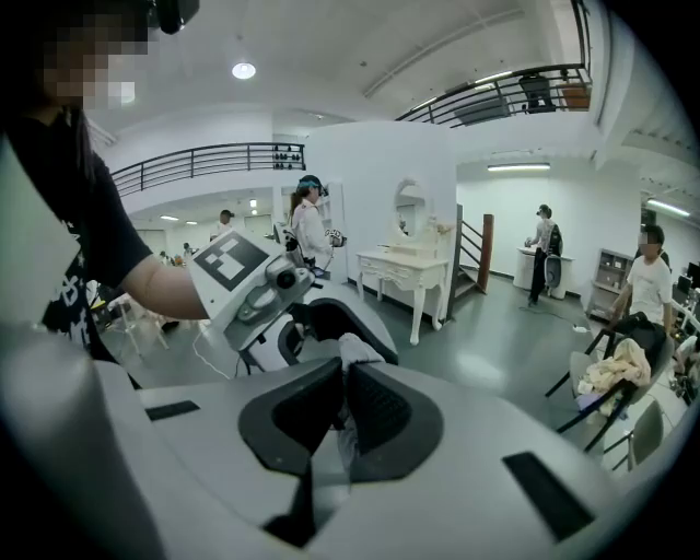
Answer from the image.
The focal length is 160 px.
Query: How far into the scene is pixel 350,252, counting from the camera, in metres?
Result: Pixel 350,252 sits about 2.97 meters away.
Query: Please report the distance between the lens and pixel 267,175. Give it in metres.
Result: The camera is 3.73 meters from pixel 267,175.
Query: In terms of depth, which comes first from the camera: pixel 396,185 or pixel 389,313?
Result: The closer one is pixel 396,185.
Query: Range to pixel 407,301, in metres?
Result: That's 2.06 meters.
